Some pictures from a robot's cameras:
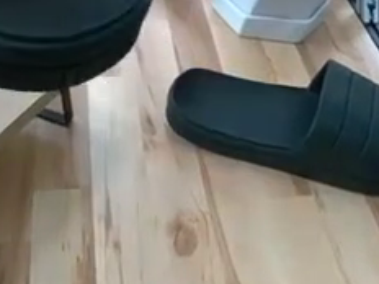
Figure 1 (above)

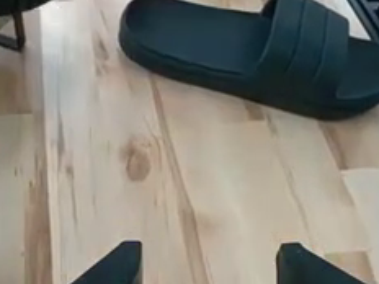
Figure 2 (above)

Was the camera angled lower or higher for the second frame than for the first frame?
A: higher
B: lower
B
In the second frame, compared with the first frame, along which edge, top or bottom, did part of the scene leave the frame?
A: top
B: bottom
A
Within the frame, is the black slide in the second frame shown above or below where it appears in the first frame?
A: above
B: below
A
